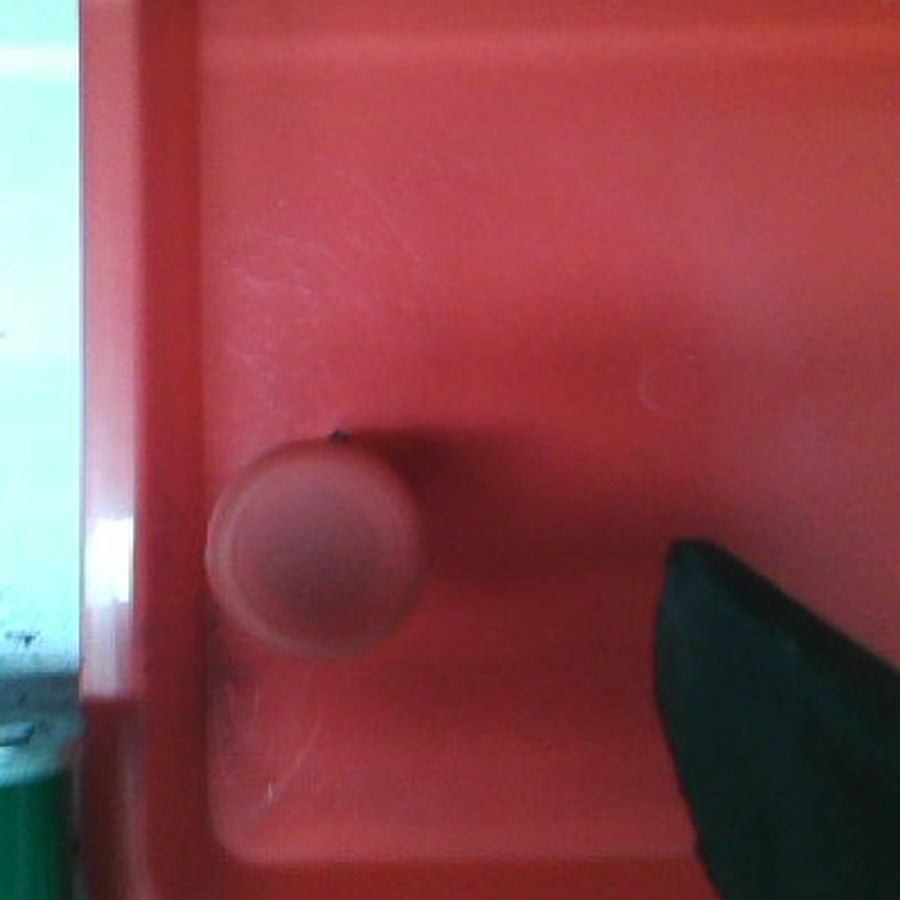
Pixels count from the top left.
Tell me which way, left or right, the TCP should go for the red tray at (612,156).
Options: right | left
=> right
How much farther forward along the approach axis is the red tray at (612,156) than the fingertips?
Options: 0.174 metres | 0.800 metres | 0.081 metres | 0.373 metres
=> 0.174 metres
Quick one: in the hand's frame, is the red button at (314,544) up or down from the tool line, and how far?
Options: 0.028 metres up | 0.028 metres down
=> 0.028 metres down
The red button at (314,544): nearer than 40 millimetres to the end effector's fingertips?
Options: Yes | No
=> No
